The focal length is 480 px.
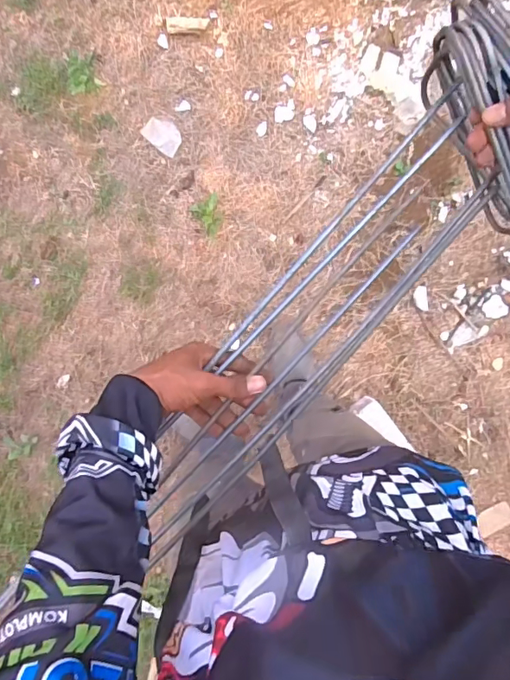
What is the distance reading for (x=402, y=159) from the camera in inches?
44.12

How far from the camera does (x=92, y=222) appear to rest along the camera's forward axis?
1.20m

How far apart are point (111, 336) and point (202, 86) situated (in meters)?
0.64

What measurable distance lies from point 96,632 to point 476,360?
1.18 meters

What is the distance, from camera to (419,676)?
239 millimetres

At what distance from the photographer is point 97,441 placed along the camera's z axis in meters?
0.36

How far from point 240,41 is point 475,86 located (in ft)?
2.81

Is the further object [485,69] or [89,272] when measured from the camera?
[89,272]

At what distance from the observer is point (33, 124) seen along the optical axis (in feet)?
3.73

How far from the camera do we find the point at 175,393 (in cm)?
40.8

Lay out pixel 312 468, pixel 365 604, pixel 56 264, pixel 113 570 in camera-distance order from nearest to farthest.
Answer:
1. pixel 365 604
2. pixel 113 570
3. pixel 312 468
4. pixel 56 264

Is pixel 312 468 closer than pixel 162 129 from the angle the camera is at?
Yes

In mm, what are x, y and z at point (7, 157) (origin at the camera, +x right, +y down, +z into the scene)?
(-594, -437, 1160)

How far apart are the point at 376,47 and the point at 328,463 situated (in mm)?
975

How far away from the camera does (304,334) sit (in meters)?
1.23

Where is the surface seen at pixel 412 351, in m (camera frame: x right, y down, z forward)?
(0.409, 0.030, 1.254)

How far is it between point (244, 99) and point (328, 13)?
0.25m

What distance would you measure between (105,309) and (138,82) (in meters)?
0.55

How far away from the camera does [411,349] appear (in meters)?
1.25

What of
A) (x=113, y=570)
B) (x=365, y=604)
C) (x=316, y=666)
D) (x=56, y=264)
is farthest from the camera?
(x=56, y=264)

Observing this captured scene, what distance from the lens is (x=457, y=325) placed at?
4.112 ft

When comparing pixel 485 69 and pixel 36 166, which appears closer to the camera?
pixel 485 69

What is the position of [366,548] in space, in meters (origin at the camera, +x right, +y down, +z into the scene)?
(0.076, 0.141, 0.327)
